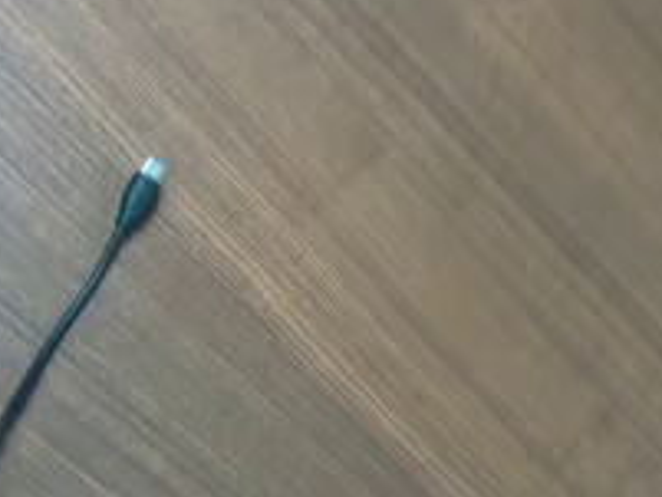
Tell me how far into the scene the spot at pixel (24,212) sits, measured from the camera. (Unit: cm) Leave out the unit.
41.4
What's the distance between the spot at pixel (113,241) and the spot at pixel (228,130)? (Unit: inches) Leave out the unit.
2.8
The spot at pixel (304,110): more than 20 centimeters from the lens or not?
yes
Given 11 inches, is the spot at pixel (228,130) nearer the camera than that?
no
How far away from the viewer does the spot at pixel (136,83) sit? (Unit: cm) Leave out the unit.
44.8
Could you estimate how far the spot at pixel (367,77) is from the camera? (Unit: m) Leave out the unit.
0.499
